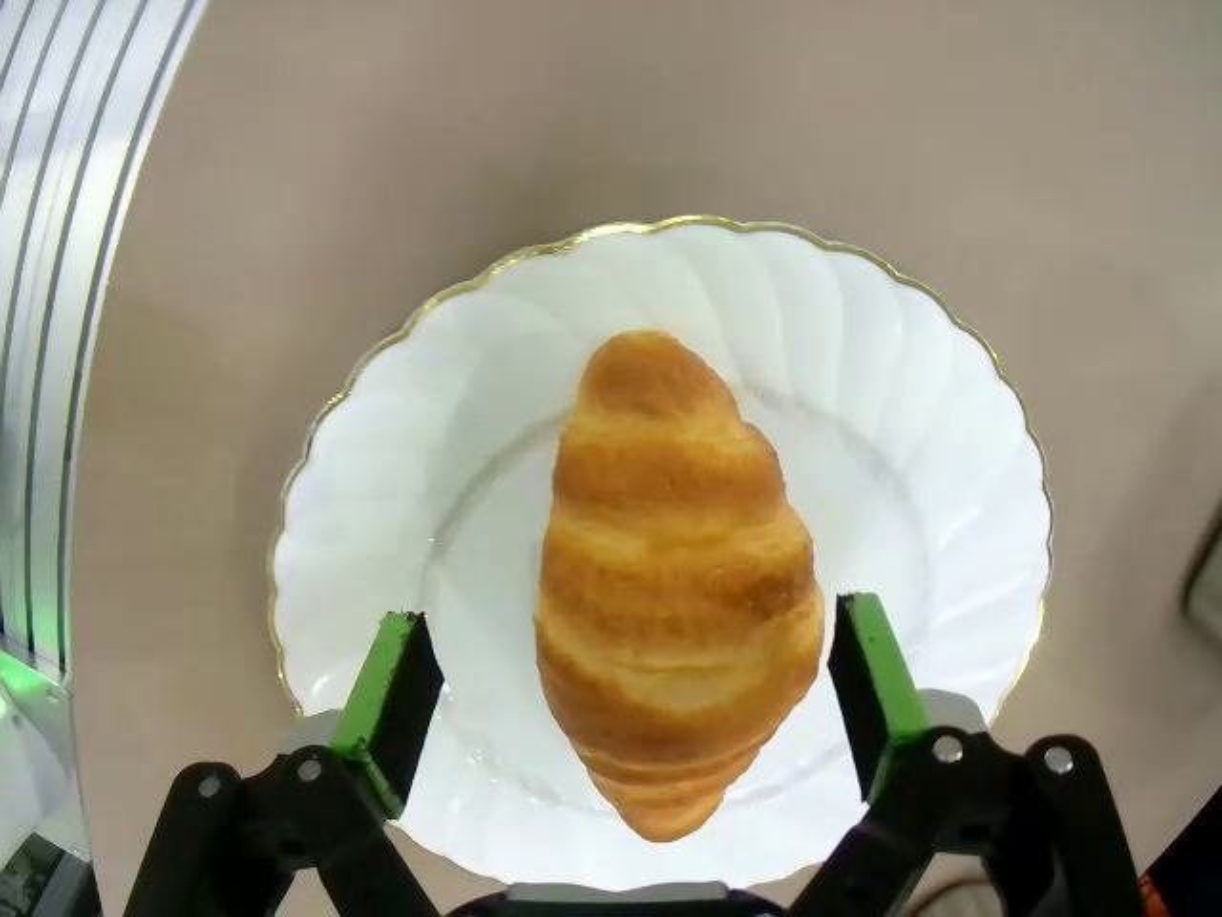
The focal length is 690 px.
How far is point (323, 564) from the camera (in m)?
0.16
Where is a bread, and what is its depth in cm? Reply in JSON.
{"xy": [680, 602], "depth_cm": 13.3}
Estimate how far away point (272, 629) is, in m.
0.17
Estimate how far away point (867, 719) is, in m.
0.11
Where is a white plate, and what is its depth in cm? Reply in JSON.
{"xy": [417, 495], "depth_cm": 16.2}
